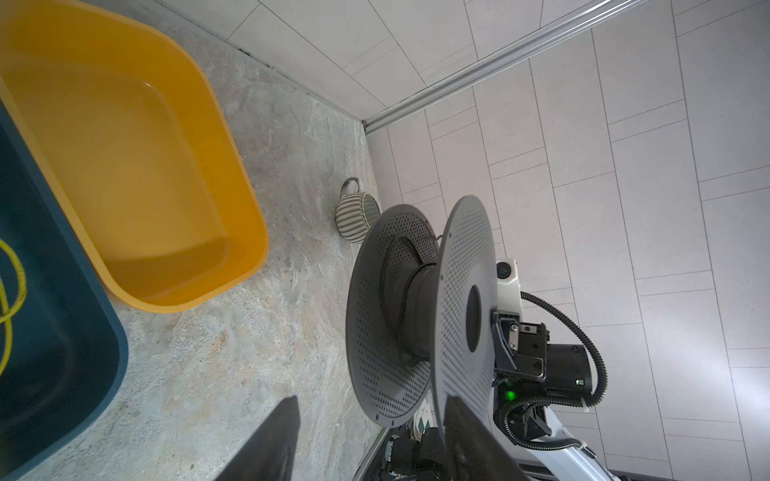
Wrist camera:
Q1. Along the approach axis only, how far from the fingertips to the dark blue bin seen at (62, 376)? Report lengths in centimeters. Leave out the unit.
A1. 9.1

Q2. Determine the displacement, expressed in the gripper frame, that brings the fingertips to the yellow bin seen at (108, 97). Report lengths in centimeters. Leave out the unit. Positive means right and up and forward.
A2. [-26.1, 10.1, 25.1]

Q3. How far left or right of the fingertips is the dark blue bin seen at (62, 376)? Report lengths in centimeters. Leave out the unit. Positive means right.
A3. -24.2

